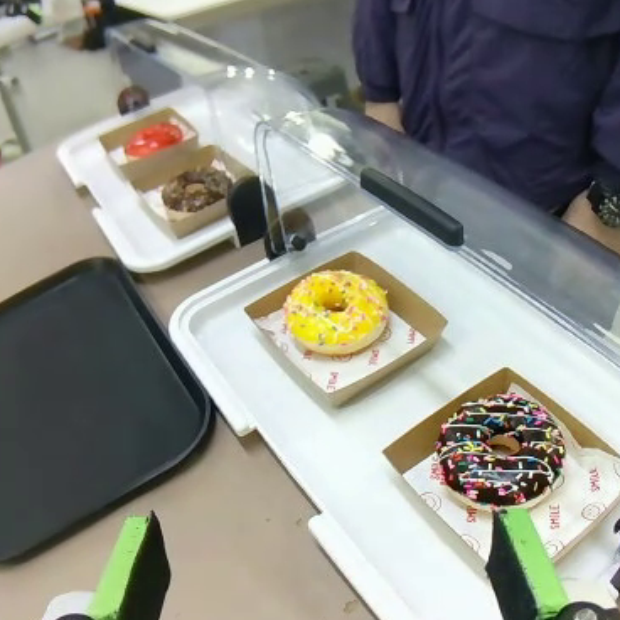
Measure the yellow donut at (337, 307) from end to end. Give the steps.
Physical size ≈ 8.6 cm
Edge pixels: (285, 313), (386, 313)
Apparent size = 386 − 285 = 101 px
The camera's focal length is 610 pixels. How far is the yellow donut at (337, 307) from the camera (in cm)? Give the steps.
Depth = focal length × physical size ÷ apparent size = 610 × 8.6 ÷ 101 = 51.9 cm
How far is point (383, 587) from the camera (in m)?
0.363
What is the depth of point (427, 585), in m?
0.378
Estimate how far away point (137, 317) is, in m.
0.591
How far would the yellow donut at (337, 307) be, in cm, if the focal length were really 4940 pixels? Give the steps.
Depth = focal length × physical size ÷ apparent size = 4940 × 8.6 ÷ 101 = 420.6 cm
